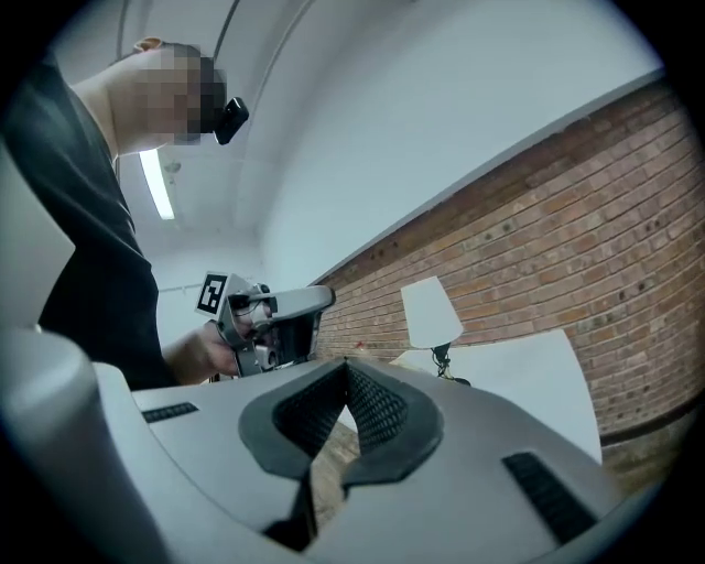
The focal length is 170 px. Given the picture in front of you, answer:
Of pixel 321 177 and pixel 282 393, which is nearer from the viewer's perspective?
pixel 282 393

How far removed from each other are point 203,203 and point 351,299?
2.74 meters

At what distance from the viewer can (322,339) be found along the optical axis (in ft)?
5.93

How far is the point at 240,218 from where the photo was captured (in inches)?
105.60

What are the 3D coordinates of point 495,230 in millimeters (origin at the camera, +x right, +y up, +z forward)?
(585, 195, 543)

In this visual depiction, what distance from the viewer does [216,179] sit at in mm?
1675

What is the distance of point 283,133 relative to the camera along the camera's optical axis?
143.7 centimetres

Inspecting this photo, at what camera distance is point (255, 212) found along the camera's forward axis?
258.9cm

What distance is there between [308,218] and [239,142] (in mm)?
1346

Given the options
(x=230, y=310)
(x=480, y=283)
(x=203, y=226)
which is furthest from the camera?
(x=203, y=226)

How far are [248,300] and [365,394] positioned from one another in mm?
180

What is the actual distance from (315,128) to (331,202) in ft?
2.53

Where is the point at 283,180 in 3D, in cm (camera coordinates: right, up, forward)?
(-80.3, 116.3, 171.8)

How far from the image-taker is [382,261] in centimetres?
102.2

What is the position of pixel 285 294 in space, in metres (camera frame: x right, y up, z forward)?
(-0.078, -0.019, 0.189)

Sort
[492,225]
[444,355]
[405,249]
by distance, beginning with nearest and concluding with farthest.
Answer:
[444,355]
[492,225]
[405,249]

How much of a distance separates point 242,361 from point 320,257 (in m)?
1.16

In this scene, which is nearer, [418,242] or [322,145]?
[418,242]

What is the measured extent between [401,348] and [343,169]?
1213 mm

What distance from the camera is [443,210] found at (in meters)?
0.70

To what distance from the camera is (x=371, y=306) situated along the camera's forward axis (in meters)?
1.15

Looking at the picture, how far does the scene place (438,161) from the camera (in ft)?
1.79

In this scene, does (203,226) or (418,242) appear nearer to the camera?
(418,242)
